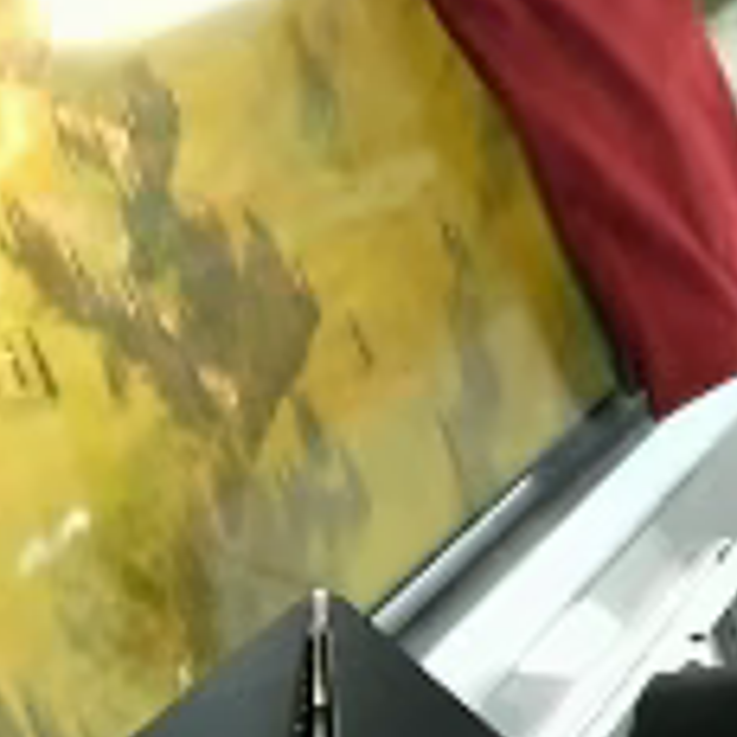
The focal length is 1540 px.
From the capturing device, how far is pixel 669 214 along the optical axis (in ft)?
2.894

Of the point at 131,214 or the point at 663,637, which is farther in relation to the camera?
the point at 663,637

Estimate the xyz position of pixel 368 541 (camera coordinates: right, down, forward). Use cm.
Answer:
(0.0, 8.1, 72.0)

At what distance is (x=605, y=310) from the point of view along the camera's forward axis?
88.7 centimetres

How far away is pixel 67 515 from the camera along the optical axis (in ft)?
1.904

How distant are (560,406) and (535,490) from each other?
58mm

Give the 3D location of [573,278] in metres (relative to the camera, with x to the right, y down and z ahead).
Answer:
(0.118, -0.052, 0.898)

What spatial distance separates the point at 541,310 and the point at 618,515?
0.128 metres

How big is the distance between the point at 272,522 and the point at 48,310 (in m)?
0.146

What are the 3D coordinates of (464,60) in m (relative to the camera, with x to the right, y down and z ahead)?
(0.051, -0.164, 0.832)

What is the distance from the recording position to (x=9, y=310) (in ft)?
1.884

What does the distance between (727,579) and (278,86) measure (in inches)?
17.30

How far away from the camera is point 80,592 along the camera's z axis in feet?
1.903

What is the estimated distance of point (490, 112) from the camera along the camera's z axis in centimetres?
84.6

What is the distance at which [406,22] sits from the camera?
804 mm

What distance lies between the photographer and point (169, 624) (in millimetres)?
613

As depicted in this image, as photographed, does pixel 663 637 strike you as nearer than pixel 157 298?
No

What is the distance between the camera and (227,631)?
63.8 centimetres

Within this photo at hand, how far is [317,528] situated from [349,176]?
0.176 meters

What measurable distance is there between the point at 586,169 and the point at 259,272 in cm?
24.5
